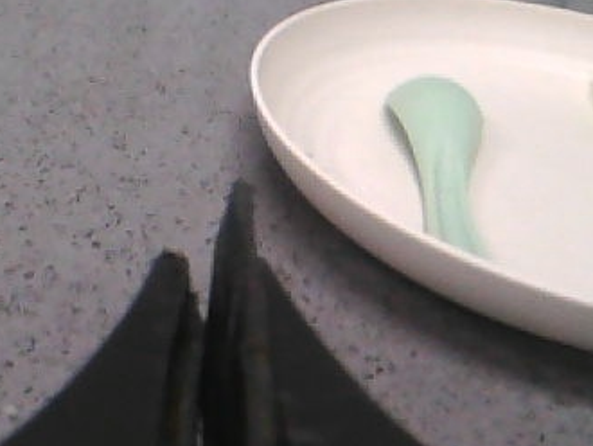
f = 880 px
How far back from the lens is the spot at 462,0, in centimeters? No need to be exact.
It's roughly 40 centimeters from the lens.
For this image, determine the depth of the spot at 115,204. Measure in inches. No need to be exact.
It's roughly 11 inches from the lens.
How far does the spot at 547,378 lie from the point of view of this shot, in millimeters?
It's 242 millimeters away.
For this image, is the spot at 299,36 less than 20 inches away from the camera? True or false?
True
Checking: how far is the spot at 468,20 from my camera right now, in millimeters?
The spot at 468,20 sits about 405 millimeters away.
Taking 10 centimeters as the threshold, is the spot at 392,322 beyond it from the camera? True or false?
True
